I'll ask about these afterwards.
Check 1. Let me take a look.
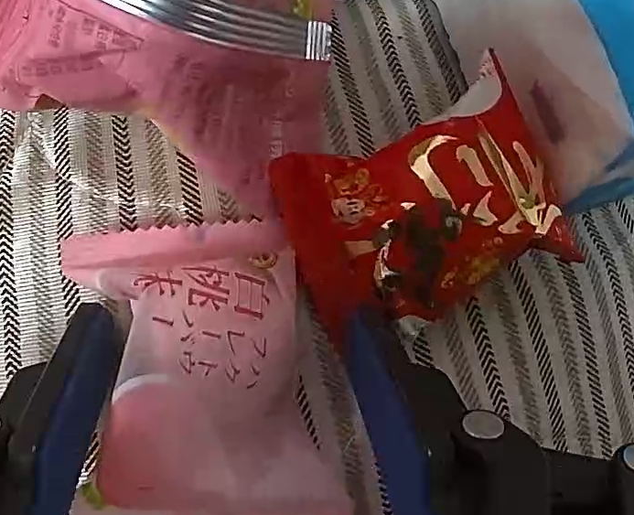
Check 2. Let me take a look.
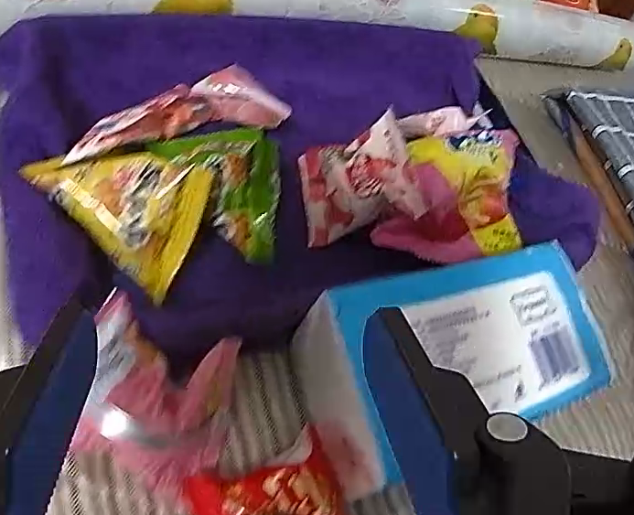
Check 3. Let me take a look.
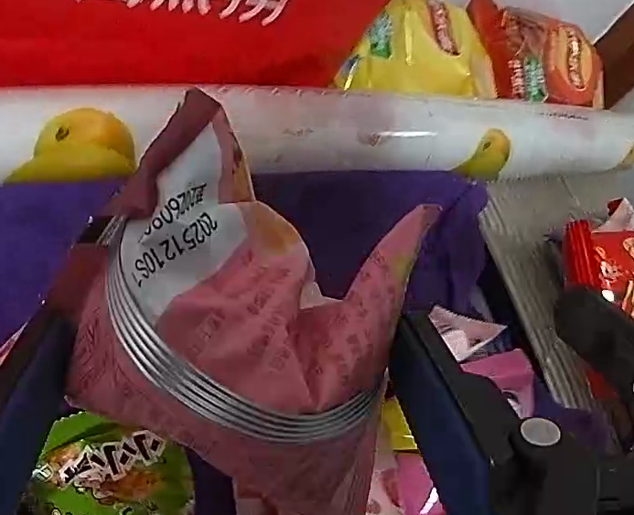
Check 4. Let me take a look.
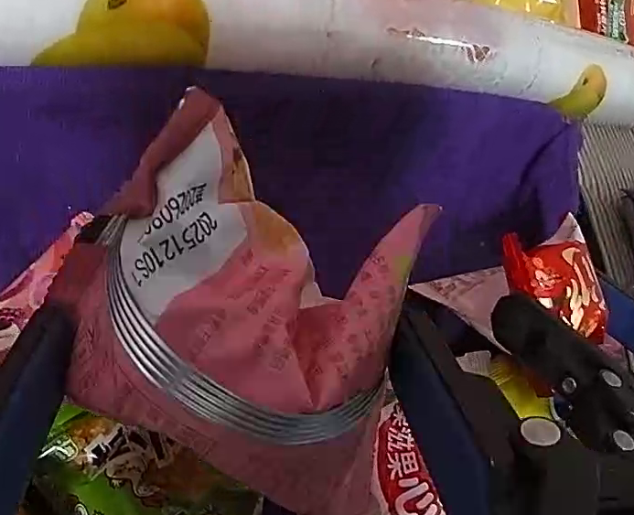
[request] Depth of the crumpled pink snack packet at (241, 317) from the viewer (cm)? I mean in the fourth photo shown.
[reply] 8.8
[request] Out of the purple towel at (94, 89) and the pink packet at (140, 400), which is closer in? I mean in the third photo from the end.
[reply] pink packet
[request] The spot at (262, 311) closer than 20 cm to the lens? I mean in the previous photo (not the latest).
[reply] yes
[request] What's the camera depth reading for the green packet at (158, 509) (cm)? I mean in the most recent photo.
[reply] 11.9
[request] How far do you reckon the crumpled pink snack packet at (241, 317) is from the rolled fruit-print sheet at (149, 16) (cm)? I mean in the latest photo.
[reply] 10.3
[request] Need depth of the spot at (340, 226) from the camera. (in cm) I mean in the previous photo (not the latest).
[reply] 29.2
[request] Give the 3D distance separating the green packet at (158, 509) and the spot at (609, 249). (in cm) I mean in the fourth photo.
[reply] 31.9
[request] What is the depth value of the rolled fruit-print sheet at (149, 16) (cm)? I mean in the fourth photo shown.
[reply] 14.4
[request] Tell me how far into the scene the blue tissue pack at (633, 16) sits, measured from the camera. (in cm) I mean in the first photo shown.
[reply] 10.0
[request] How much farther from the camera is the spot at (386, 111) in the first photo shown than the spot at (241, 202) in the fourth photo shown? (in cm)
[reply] 5.2
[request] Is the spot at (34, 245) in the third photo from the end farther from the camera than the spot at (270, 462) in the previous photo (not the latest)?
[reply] yes
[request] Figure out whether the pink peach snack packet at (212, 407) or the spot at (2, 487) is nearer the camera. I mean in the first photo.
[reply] spot at (2, 487)
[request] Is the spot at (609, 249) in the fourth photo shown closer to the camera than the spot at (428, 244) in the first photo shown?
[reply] no
